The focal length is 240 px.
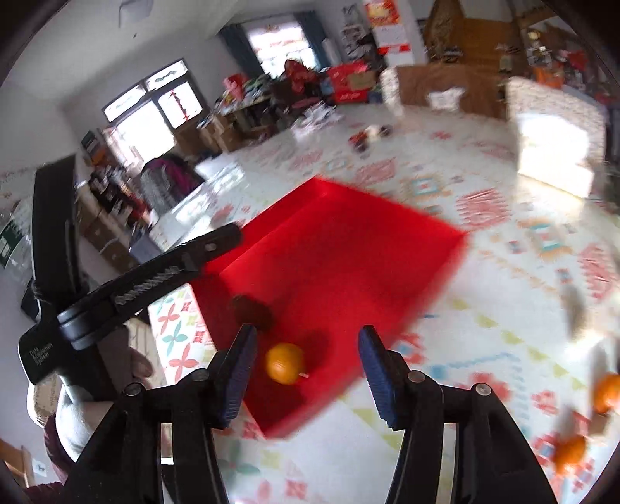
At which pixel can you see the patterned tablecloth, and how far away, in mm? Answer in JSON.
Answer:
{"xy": [503, 349], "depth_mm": 132}

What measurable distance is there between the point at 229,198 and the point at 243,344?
45.5 cm

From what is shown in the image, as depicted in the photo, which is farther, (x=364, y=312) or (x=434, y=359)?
(x=364, y=312)

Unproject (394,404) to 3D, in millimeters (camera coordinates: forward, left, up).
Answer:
(64, -29, -44)

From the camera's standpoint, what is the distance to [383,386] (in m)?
0.077

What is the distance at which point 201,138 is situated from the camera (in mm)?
4152

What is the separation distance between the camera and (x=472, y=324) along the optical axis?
158 millimetres

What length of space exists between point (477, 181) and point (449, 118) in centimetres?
32.2

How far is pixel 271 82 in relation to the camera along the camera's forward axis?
106.92 inches

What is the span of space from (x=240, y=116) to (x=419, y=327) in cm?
449.3

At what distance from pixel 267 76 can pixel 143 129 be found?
8.802ft

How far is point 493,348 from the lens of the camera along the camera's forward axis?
138mm

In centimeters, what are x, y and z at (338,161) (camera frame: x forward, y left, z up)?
(41.9, -6.0, 20.1)

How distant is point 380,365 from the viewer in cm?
8.4

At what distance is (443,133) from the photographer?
382 millimetres

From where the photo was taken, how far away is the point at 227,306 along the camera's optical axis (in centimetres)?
26.6

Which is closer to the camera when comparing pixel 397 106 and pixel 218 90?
pixel 397 106

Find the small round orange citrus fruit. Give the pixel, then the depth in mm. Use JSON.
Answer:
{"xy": [285, 363], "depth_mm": 164}

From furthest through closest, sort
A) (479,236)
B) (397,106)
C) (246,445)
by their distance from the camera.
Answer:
(397,106), (479,236), (246,445)
